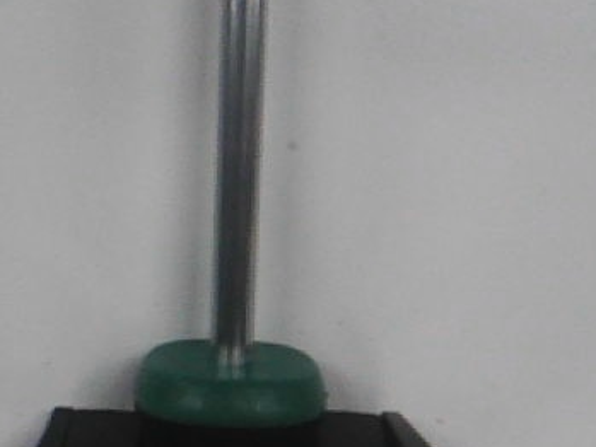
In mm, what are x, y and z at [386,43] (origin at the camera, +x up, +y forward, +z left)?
(25, 119, -12)

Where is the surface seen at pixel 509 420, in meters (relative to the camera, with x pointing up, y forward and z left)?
(-0.029, 0.128, -0.031)

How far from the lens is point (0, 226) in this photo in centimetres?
11.5

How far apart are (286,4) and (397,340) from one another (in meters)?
0.050

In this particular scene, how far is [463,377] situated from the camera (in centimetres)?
12.7

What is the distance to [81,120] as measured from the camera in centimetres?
11.5

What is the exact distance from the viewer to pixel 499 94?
12.2 cm

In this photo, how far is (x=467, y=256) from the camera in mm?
124

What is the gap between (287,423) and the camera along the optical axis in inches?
4.16

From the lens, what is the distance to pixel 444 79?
0.120 m

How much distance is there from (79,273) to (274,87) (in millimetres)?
38

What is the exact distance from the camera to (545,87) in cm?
12.2

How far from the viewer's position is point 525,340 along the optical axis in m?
0.127

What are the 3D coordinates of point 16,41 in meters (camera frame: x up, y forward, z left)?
(0.024, 0.112, 0.038)
